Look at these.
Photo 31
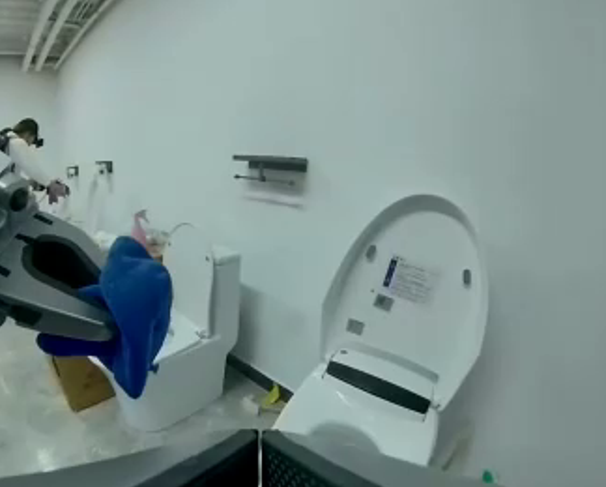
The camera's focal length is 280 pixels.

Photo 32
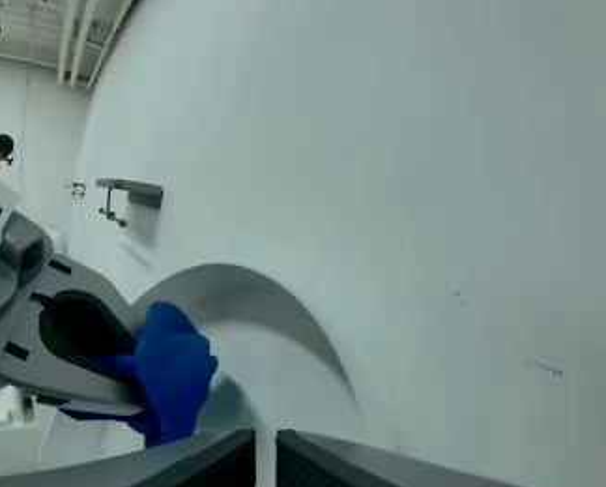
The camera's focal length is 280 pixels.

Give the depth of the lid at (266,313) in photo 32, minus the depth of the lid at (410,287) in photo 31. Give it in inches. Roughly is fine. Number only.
-22

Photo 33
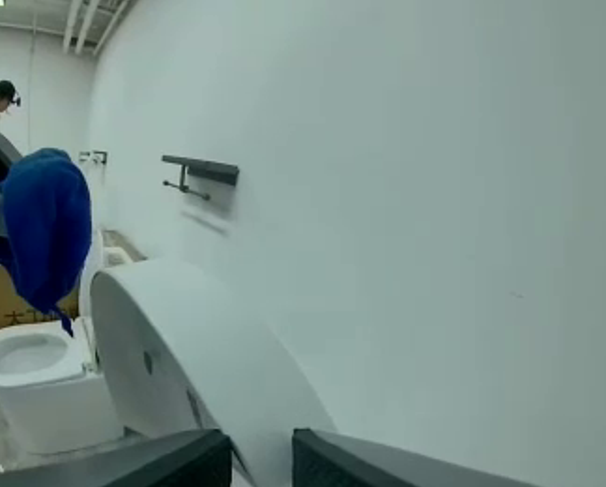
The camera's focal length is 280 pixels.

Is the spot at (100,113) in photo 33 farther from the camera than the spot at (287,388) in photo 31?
Yep

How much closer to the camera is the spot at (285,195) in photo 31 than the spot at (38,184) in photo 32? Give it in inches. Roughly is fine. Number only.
65

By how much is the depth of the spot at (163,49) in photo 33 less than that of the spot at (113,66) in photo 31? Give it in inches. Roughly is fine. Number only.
24

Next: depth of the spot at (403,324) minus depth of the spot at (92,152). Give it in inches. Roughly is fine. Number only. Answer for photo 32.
-59

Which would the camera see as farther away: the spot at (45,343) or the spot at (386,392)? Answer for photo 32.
spot at (386,392)

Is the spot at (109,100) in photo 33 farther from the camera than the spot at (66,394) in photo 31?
Yep

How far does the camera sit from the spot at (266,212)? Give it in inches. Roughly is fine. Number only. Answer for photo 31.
45

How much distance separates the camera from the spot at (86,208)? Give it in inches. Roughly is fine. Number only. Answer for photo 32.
57

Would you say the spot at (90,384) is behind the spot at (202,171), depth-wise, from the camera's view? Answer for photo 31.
Nope

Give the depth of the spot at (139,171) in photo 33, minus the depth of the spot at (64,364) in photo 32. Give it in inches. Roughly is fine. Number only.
45

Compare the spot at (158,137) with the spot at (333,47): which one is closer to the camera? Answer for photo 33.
spot at (333,47)

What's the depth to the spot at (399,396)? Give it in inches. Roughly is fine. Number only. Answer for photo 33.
16

